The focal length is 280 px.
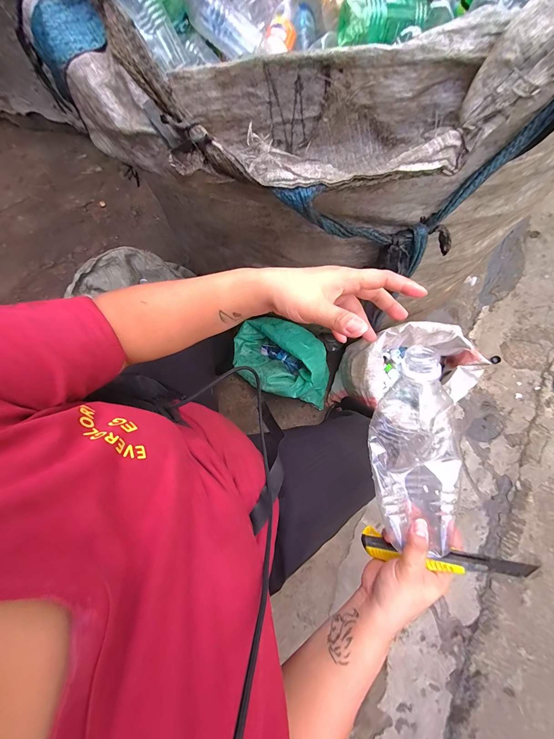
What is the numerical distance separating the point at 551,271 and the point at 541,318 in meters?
0.22

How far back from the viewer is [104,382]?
0.977 ft

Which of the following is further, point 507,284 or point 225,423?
point 507,284

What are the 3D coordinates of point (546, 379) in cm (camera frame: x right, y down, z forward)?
(100.1, 3.6, 103.7)

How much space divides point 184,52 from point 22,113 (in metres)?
1.26

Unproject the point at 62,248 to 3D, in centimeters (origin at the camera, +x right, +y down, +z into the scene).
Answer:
(-99.0, -55.7, 128.6)

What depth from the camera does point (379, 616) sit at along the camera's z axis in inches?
11.05

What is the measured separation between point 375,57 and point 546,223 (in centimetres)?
135.7

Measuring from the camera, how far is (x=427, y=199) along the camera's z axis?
47.0cm

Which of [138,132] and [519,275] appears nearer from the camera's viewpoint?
[138,132]

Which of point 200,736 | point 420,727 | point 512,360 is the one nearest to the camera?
point 200,736

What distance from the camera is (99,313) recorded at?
277 millimetres

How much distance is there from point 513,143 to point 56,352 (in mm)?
631

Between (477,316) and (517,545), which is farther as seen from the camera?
(477,316)

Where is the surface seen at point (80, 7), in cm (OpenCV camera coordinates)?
(-29.7, -54.7, 42.1)

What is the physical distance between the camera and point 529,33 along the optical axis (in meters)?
0.30

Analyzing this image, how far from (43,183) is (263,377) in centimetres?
147.8

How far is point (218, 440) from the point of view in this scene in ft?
1.35

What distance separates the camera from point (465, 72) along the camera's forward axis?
356 millimetres

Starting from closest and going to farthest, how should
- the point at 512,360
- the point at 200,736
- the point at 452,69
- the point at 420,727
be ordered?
the point at 200,736, the point at 452,69, the point at 420,727, the point at 512,360

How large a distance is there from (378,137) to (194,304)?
1.259 ft

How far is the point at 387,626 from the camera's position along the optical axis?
278 millimetres

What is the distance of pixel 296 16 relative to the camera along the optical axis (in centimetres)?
51.9
